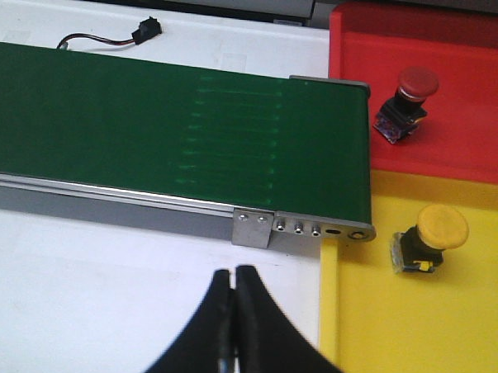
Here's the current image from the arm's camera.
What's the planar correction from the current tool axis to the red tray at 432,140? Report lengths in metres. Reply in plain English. Go 0.219 m right and 0.036 m down.
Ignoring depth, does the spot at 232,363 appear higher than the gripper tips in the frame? No.
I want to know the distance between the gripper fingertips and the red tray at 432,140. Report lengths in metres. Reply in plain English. Approximately 0.402 m.
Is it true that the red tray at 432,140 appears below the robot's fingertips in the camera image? No.
